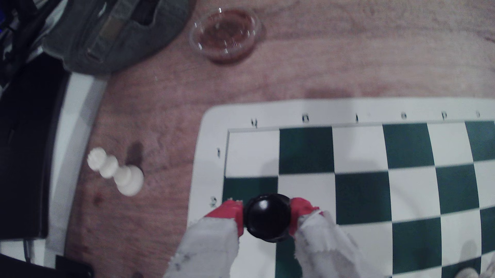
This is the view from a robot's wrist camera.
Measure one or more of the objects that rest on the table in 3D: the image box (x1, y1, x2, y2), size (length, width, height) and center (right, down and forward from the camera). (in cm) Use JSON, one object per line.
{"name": "clear plastic container", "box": [189, 7, 261, 63], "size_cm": [5.8, 5.7, 2.5], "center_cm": [-1.7, -8.5, 25.8]}

